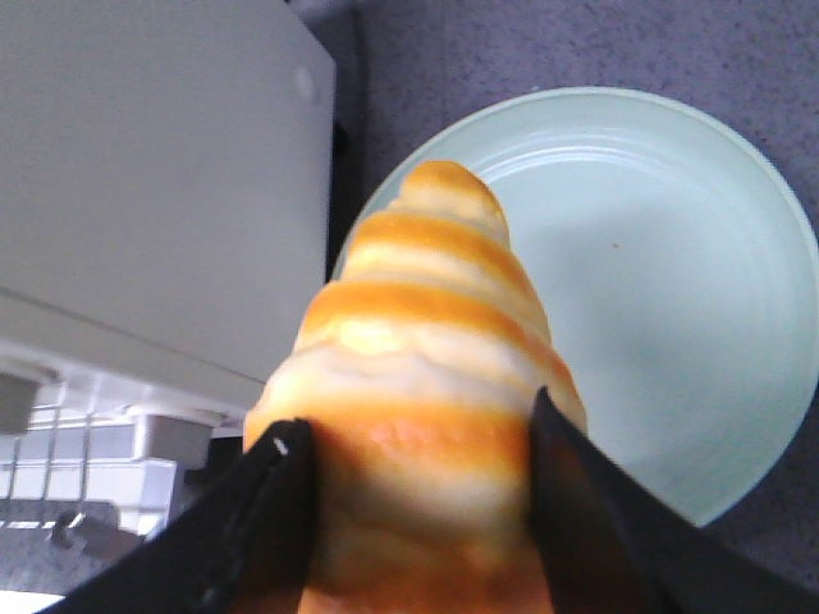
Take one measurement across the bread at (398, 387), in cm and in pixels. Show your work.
Actual size ≈ 5.7 cm
Opposite edges: (266, 387), (573, 387)
Size in pixels = 573 - 266 = 307 px
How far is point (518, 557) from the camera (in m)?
0.071
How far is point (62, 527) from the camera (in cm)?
25.5
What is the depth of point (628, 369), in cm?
24.7
